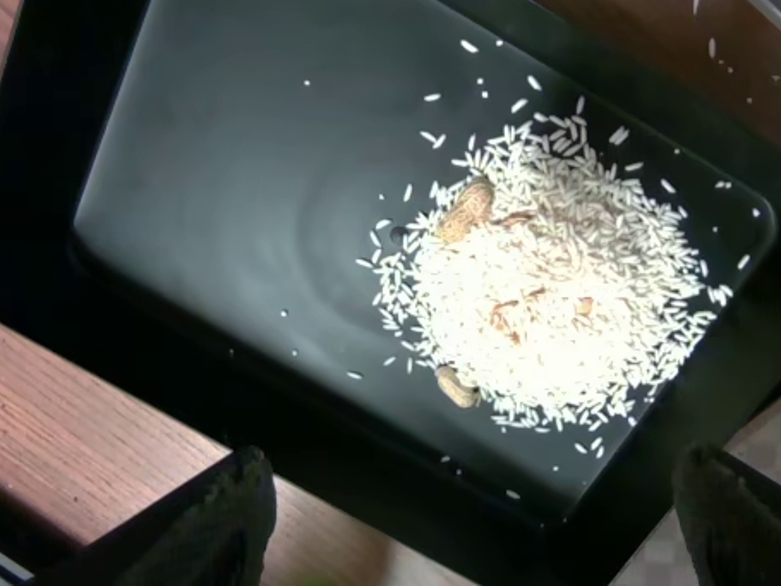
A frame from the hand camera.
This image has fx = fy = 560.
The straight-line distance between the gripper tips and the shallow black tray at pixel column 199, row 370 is 17 centimeters.
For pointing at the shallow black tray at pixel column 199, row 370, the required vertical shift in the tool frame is down.
